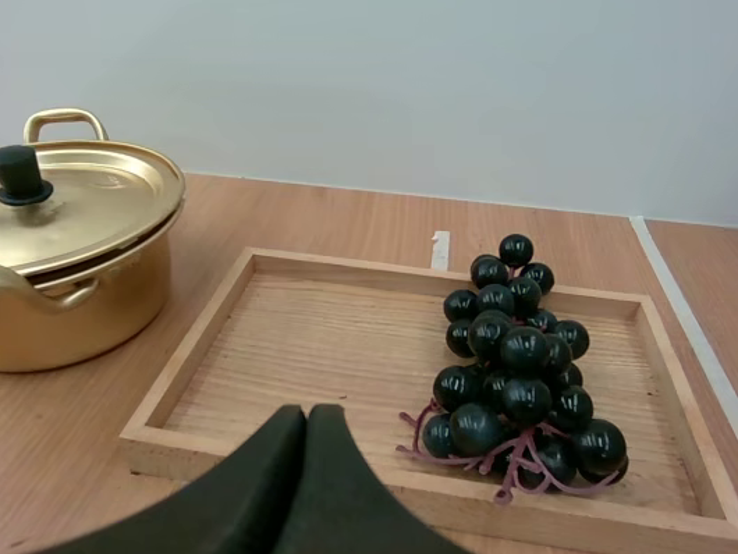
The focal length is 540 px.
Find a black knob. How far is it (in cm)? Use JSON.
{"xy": [16, 167], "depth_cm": 28.5}
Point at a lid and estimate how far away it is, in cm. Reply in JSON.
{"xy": [41, 208], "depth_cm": 29.2}
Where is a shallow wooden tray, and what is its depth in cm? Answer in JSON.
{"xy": [307, 330], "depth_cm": 32.2}
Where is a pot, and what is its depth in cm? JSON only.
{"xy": [48, 242], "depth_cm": 26.9}
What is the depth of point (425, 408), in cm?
27.6
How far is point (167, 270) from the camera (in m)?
0.338
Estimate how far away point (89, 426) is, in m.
0.270
